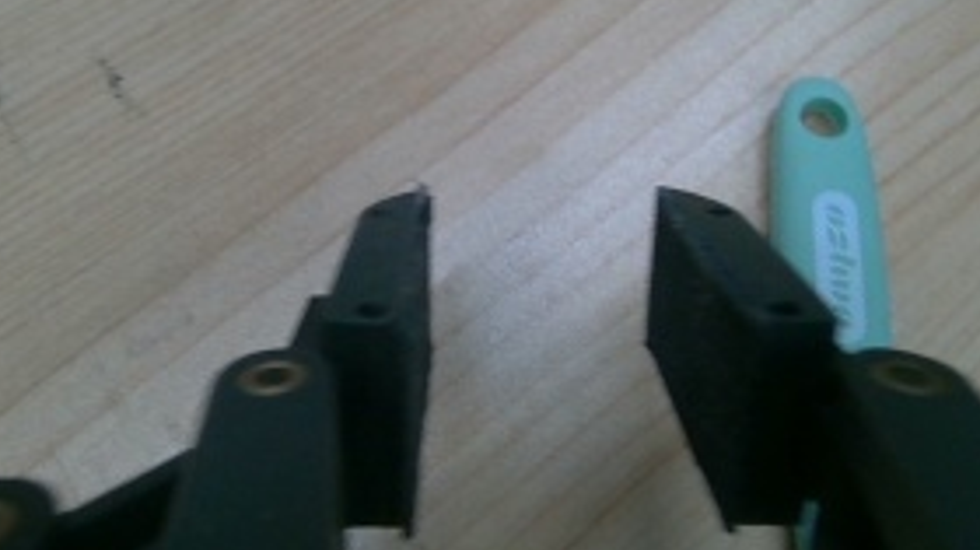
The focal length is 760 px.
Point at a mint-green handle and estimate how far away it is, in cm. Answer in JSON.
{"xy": [824, 187], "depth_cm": 12.5}
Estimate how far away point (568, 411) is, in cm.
12.3
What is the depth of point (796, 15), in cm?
14.3
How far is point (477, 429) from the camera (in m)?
0.12
